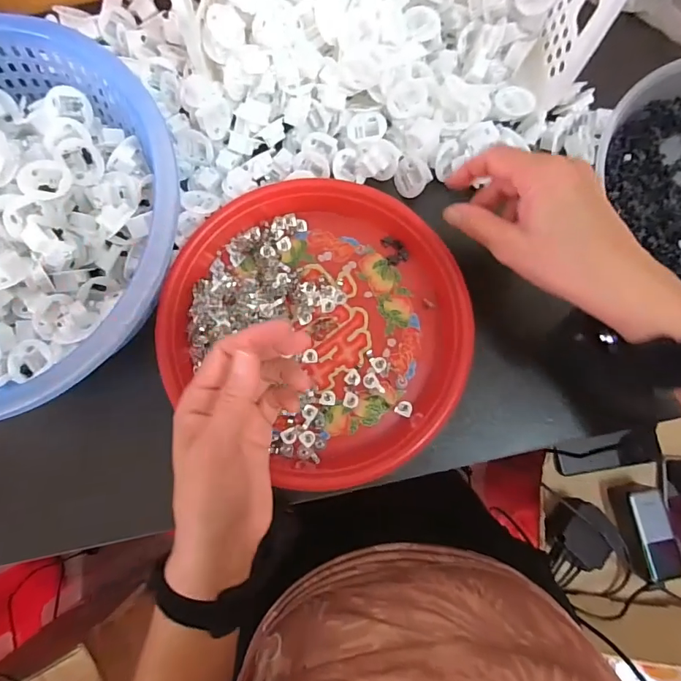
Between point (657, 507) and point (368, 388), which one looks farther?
point (657, 507)

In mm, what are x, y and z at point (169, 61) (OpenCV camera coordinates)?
(-157, -253, 383)

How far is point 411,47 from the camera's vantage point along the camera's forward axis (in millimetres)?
366

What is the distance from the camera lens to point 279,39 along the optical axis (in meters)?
0.344

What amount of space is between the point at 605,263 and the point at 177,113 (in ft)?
1.183

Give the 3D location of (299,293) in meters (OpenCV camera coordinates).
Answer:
(-0.036, -0.040, 0.364)

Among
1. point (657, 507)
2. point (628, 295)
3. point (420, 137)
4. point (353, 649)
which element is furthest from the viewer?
point (657, 507)

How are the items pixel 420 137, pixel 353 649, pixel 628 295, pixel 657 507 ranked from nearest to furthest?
pixel 628 295, pixel 353 649, pixel 420 137, pixel 657 507

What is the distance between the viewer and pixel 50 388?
0.256m

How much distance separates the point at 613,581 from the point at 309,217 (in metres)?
0.738

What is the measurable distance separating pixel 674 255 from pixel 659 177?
0.239 ft

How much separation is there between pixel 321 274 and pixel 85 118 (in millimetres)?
222

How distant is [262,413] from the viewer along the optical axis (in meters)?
0.296

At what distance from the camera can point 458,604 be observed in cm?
34.3

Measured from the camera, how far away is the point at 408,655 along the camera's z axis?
12.17 inches

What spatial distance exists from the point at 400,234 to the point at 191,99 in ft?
0.687

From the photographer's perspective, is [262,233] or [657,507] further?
[657,507]

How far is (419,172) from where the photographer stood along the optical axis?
373 millimetres

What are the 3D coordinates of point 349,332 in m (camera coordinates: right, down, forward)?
(0.006, -0.007, 0.366)

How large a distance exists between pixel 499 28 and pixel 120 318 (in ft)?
1.266

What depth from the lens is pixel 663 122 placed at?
39.8 cm

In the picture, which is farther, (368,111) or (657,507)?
(657,507)

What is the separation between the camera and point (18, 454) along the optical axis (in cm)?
33.4
